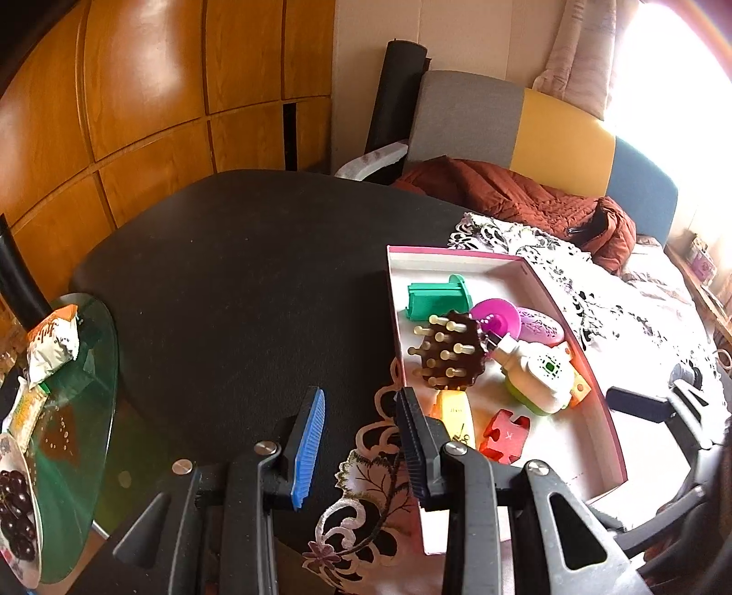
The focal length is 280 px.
The black round table @ 252,275 is how far from the rust jacket @ 526,202? [inches] Round it.
=> 28 inches
Estimate depth: the rust jacket @ 526,202. [inches] Round it.
=> 25 inches
How far does point 375,154 lie from the point of view of this shot? [inches] Round it.
=> 30 inches
Camera-to-black round table @ 252,275 range? [inches] Round it.
=> 13 inches
Guess how far point 295,287 is from the lens. [inches] Round it.
=> 12 inches
Between point 198,427 and point 573,156, which is at greater depth?
=> point 573,156
What distance separates point 493,205 from the camera? [inches] Round it.
=> 24 inches
Please tell me the depth of point 276,387 as seen from the camera. [inches] Round it.
=> 9 inches
